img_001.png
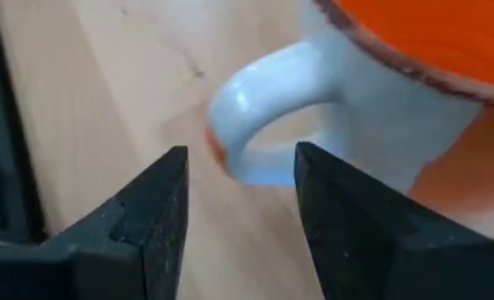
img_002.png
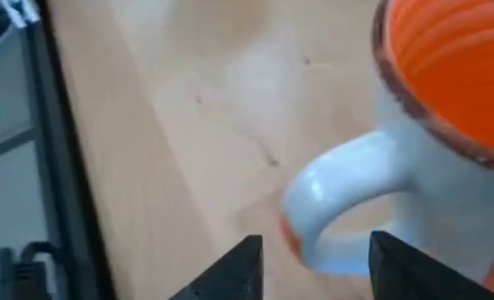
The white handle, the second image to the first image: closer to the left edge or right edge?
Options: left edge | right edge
left edge
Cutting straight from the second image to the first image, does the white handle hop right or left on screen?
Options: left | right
left
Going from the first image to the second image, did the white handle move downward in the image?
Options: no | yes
yes
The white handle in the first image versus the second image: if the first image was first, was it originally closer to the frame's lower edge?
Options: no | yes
no
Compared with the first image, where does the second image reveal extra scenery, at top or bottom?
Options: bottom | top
top
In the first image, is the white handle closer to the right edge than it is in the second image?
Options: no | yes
no
